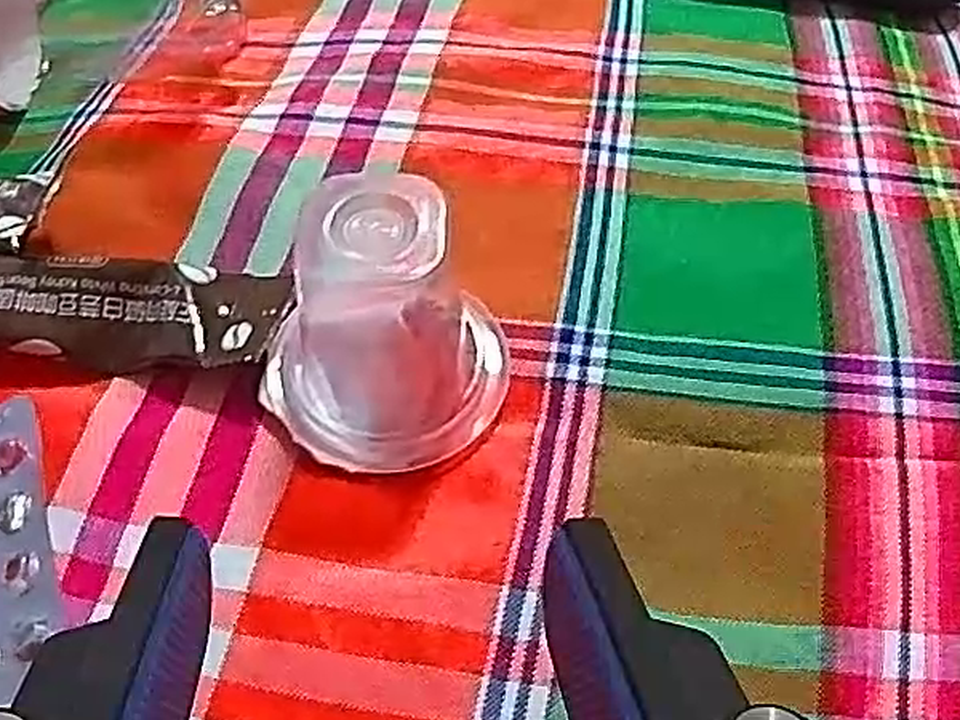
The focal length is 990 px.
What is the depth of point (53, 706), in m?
0.082
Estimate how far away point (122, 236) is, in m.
0.217
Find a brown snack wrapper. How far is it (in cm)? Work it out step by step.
Pixel: (92, 309)
Opposite edges: (76, 360), (83, 256)
Apparent span = sqrt((83 - 76)**2 + (360 - 256)**2) = 104 px
True span ~ 2.1 cm
Depth = focal length * true span / apparent span = 990 * 2.1 / 104 = 20.0 cm
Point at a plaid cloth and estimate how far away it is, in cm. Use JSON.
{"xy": [804, 280], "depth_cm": 18.6}
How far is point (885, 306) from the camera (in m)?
0.179
